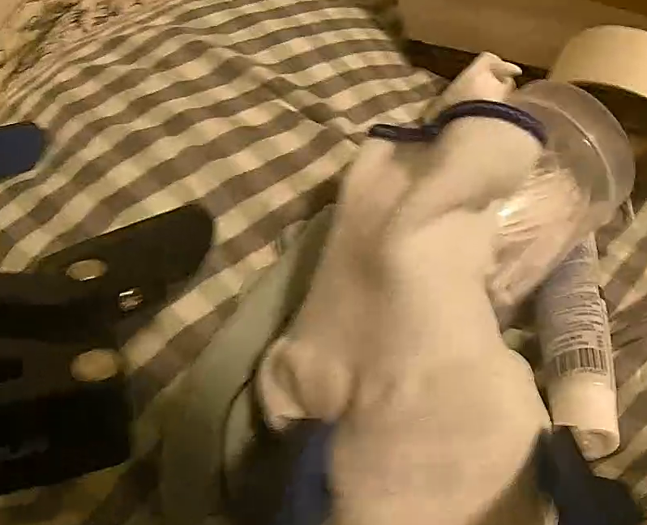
Input: Judging from the image, how far is the point at (250,26) from the point at (240,379) (centimeters)? Number only.
Output: 17.8
Input: What's the range from the camera to the point at (250,26) (centimeters)? Number only.
Output: 22.9
Input: Which object has the greater depth, the point at (240,379) or the point at (280,233)?
Output: point at (280,233)
